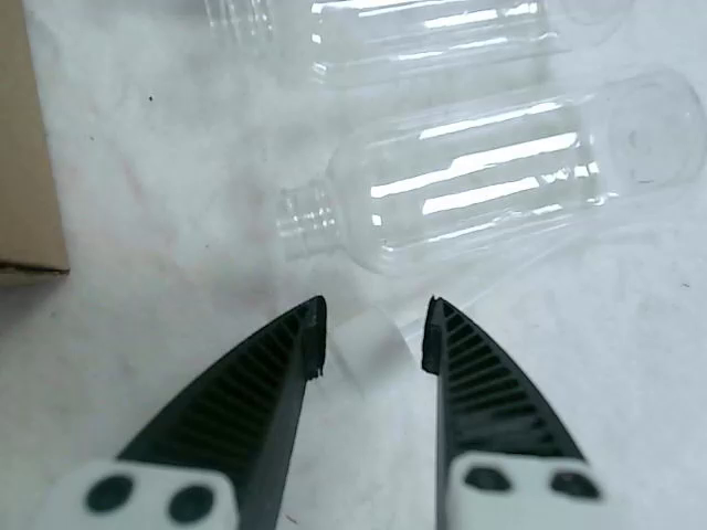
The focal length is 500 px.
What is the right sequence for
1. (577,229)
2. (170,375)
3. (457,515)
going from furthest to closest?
(577,229) → (170,375) → (457,515)

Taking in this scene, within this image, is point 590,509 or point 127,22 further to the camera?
point 127,22

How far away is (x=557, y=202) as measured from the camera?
0.176m

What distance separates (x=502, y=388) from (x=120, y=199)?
0.382 feet

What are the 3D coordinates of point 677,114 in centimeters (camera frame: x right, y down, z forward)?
(11.9, -5.8, 19.0)

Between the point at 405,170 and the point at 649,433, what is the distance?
123mm

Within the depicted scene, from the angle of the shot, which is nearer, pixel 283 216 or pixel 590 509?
pixel 590 509

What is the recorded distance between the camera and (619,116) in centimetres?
18.5

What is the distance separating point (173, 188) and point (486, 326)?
107 mm

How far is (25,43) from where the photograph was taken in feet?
0.459

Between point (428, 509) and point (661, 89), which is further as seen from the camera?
point (661, 89)

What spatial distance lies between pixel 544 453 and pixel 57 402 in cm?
12.5

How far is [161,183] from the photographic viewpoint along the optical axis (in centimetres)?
14.8

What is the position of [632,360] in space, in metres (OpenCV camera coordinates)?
(0.093, 0.033, 0.174)

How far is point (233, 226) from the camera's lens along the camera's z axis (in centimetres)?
15.1

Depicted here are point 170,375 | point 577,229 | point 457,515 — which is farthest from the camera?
point 577,229

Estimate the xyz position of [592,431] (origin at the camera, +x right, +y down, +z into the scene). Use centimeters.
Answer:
(7.6, 5.5, 16.8)

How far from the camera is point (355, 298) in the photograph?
15.6 cm

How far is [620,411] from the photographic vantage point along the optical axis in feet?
0.559

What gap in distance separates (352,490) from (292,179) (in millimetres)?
97

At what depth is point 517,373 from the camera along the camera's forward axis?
10.6 cm

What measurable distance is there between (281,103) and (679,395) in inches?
6.68

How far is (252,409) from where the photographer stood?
9.7 cm
